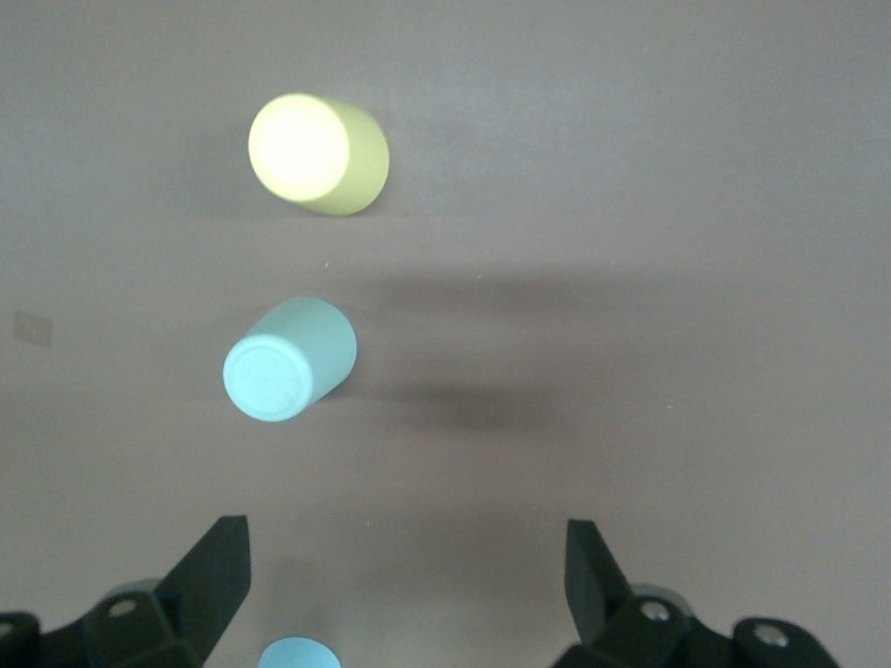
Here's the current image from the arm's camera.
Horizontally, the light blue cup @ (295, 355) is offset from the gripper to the left.
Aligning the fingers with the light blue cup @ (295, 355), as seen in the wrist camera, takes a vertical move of 3.0 cm up.
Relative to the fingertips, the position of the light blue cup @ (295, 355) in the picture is higher.
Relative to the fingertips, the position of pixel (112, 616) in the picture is lower.
